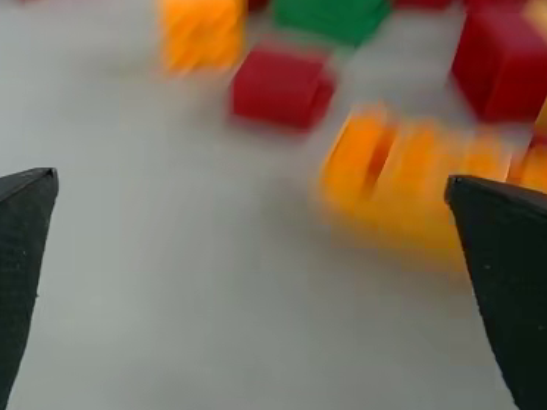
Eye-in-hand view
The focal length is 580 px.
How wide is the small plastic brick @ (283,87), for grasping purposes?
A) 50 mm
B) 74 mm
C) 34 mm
C)
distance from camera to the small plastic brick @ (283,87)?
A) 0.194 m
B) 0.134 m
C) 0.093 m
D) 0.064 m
A)
